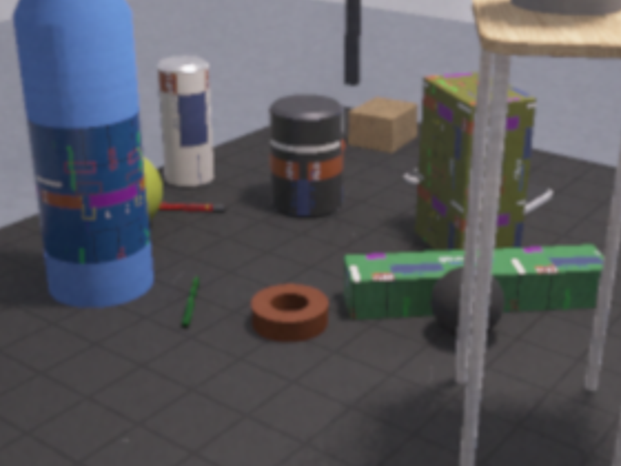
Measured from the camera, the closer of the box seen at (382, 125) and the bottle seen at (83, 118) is the bottle.
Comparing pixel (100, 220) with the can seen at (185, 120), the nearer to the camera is pixel (100, 220).
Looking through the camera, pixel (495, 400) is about 65 cm away.
